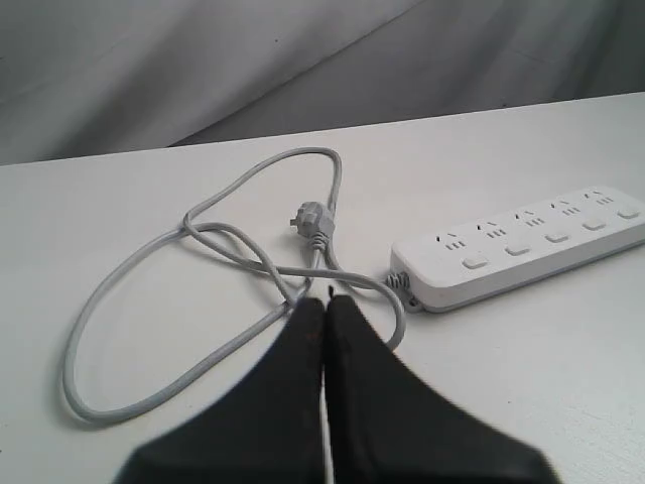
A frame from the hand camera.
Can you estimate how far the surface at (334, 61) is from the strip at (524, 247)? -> Roughly 607 mm.
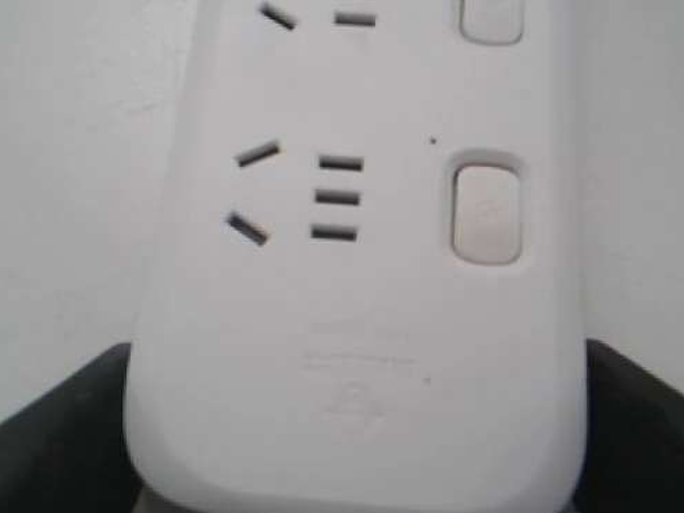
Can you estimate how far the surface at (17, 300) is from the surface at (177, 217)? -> Roughly 54 mm.
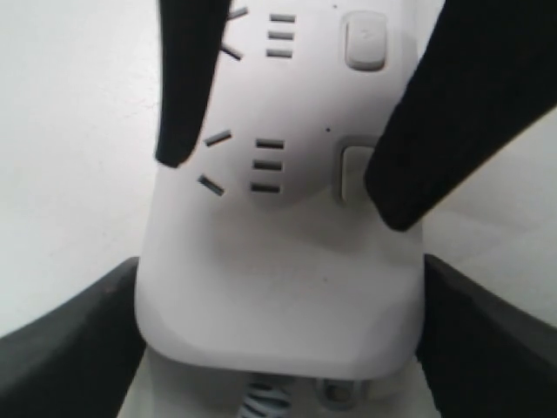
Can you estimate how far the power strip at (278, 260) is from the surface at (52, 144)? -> Roughly 96 mm.
